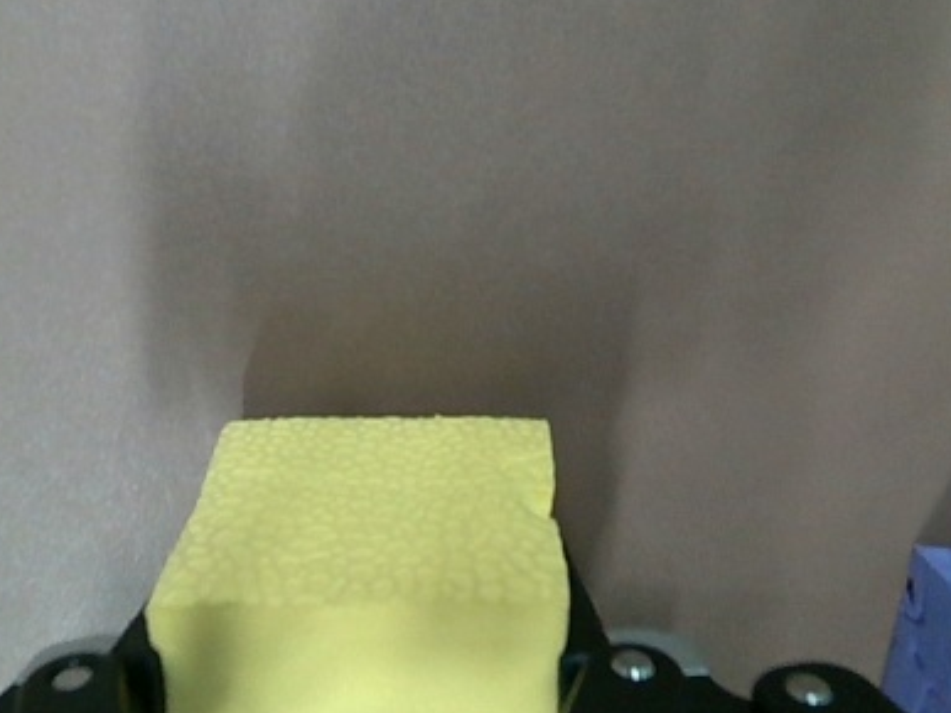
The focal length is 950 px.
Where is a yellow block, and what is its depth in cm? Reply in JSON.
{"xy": [355, 615], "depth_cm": 11.8}
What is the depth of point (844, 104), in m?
0.183
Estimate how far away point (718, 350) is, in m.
0.190
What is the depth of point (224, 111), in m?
0.173
